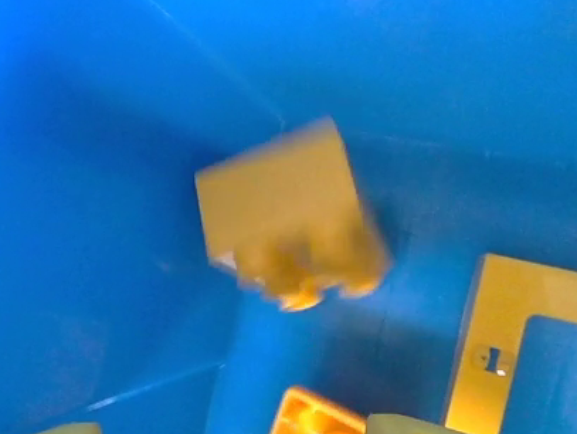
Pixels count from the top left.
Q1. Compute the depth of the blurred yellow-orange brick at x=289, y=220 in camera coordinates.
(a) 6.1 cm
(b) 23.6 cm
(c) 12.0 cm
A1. (c)

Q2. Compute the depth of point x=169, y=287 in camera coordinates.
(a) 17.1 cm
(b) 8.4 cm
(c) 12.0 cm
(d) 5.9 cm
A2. (c)

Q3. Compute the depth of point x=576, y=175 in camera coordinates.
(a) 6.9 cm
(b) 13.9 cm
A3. (b)

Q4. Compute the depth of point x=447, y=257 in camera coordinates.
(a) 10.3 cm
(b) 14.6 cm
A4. (b)

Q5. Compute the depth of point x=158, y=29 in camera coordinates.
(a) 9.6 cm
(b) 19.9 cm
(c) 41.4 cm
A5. (a)

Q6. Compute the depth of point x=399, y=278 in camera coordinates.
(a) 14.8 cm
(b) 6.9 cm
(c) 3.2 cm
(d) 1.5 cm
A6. (a)

